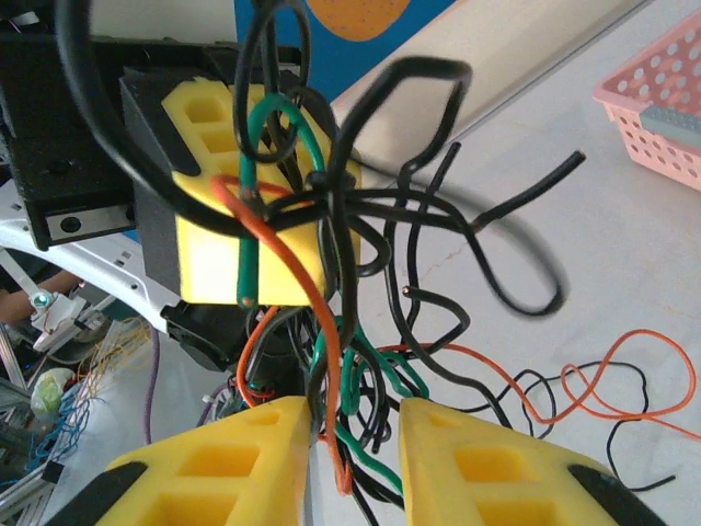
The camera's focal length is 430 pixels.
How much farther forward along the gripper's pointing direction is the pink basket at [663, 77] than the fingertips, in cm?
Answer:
The pink basket at [663, 77] is 31.8 centimetres ahead.
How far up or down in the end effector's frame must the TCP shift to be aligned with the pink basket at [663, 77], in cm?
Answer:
The gripper should go 5.1 centimetres up.
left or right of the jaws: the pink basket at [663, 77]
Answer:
Right, as far as I can tell.
